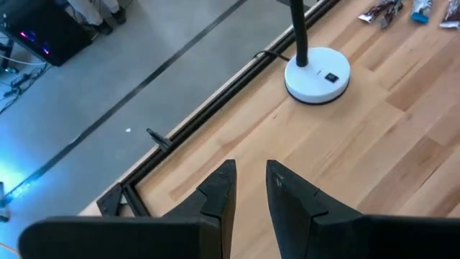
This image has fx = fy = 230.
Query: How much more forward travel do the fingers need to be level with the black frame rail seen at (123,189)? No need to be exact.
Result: 31cm
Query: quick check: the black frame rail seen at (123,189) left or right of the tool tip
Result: left
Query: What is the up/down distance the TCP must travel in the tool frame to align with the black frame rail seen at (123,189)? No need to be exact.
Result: 22cm down
